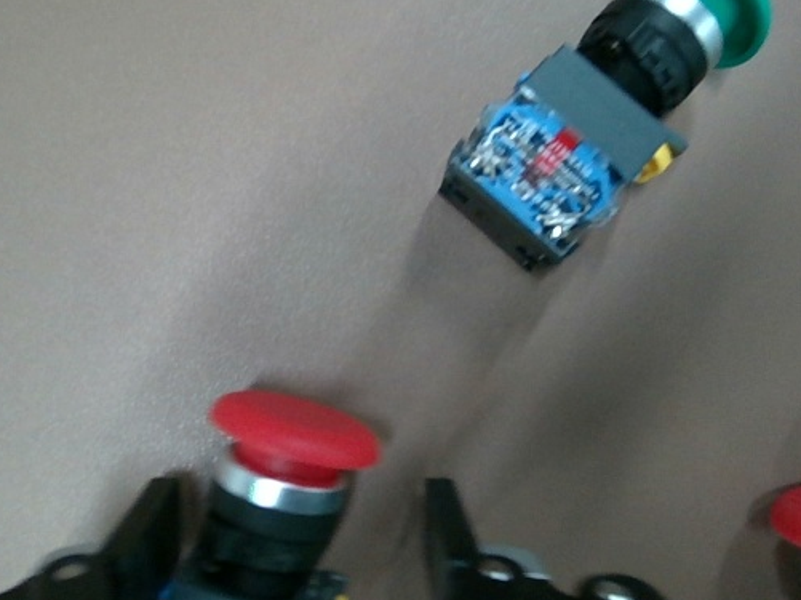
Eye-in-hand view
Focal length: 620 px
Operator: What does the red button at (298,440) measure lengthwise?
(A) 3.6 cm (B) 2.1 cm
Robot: A
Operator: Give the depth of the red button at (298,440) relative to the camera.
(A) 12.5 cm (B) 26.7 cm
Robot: A
